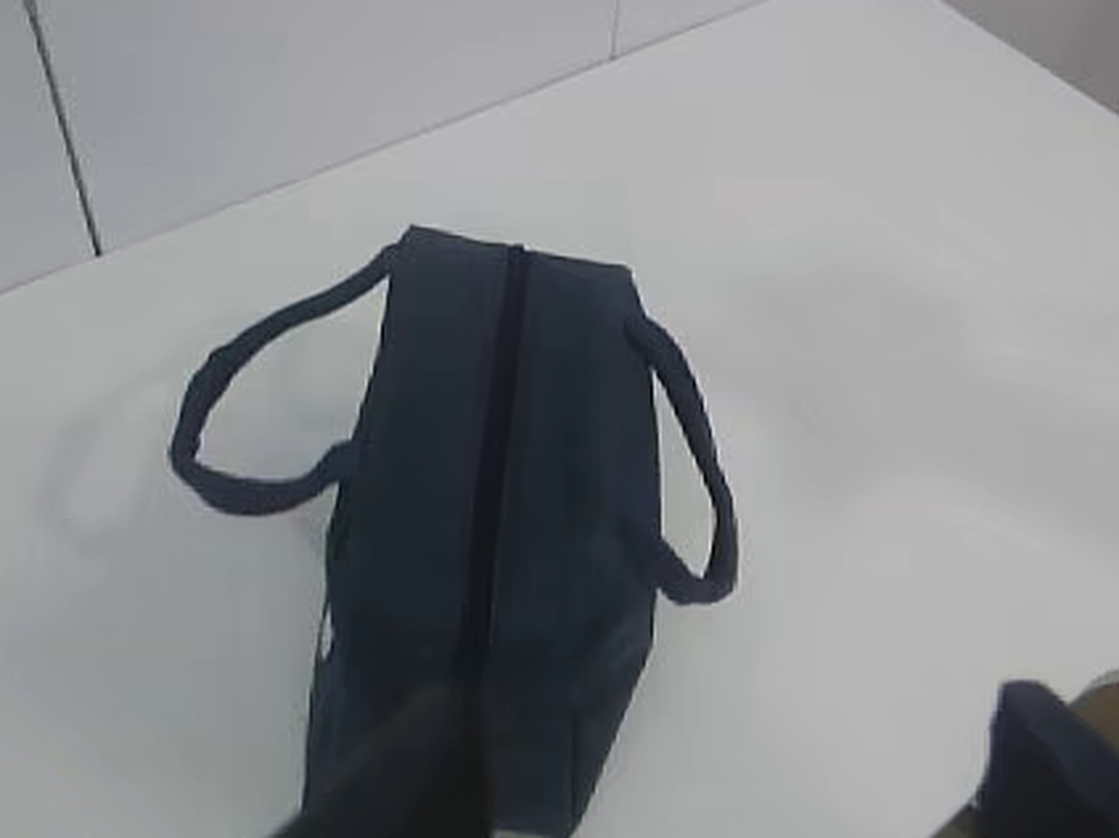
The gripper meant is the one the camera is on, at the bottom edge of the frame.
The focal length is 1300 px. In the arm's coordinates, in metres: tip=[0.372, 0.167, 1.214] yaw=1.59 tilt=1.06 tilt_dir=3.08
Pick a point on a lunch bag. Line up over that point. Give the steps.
Lunch bag: pixel (503, 506)
Spot straight below the gripper: below the picture
Error right in the picture ~ -0.042 m
Error up in the picture ~ 0.240 m
Picture right, in the arm's axes = (cos(yaw), sin(yaw)) = (cos(1.59), sin(1.59)) = (-0.019, 1.000)
Picture up, in the arm's axes = (-sin(yaw), cos(yaw)) = (-1.000, -0.019)
Move = error right * picture right + error up * picture up = -0.042 * (-0.019, 1.000) + 0.240 * (-1.000, -0.019) = (-0.239, -0.047) m
New position = tip + move = (0.372, 0.167) + (-0.239, -0.047) = (0.133, 0.120) m
Distance to move = sqrt((-0.239)**2 + (-0.047)**2) = 0.244 m
Lined up before the move (within 0.02 m)? 0.244 >= 0.02, so no
